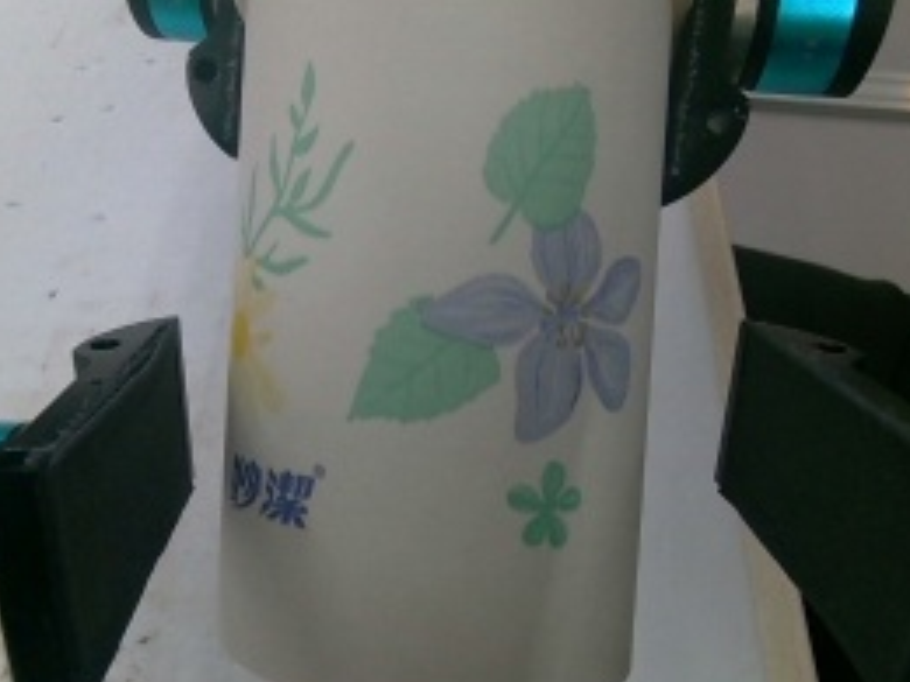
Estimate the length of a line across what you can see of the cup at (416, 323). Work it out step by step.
True size: about 4.9 cm
Edges: (236, 320), (649, 328)
Size in the image = sqrt((649 - 236)^2 + (328 - 320)^2) = 413 px
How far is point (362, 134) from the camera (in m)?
0.08
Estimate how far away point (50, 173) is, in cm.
26.5
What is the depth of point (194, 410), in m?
0.21
